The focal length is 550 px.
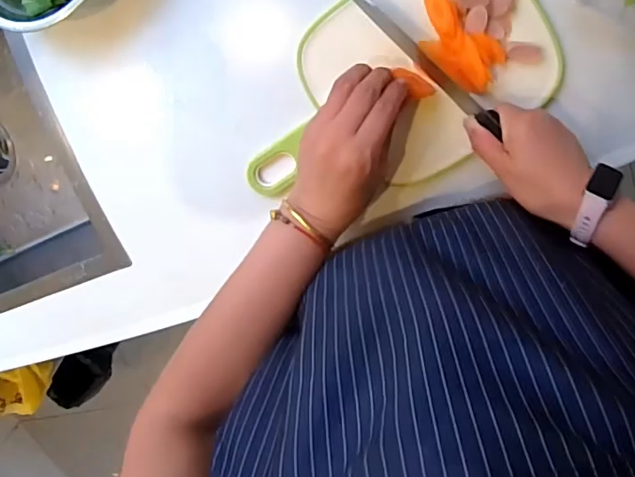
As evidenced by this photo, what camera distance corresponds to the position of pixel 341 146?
1.271 feet

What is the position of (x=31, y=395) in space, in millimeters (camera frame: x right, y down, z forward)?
(-519, 298, 867)

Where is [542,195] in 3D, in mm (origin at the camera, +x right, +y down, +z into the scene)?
(162, -28, 371)

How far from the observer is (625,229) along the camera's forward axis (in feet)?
1.12

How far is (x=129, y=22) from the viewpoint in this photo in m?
0.45

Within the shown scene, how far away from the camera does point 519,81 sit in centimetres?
42.5

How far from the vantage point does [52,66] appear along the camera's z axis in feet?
1.58

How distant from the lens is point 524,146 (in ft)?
1.25

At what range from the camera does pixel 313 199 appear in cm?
41.8

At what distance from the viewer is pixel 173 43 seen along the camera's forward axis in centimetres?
45.2

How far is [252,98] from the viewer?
459 mm
